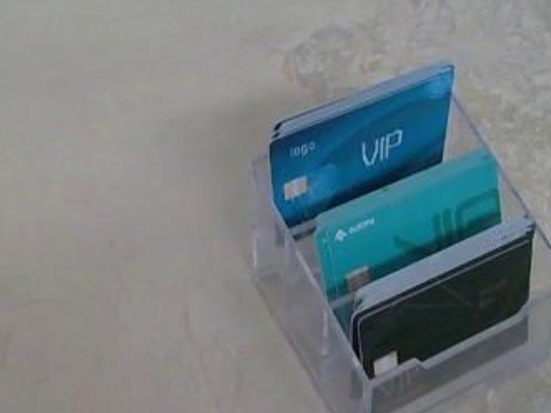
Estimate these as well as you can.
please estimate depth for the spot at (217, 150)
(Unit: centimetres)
35.3 cm

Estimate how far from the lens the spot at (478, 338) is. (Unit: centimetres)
26.8 cm

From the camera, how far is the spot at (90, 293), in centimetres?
29.7 cm

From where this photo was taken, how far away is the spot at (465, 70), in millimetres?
408 mm

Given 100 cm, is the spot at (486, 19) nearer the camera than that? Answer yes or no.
yes

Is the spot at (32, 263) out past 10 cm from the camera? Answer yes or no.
yes

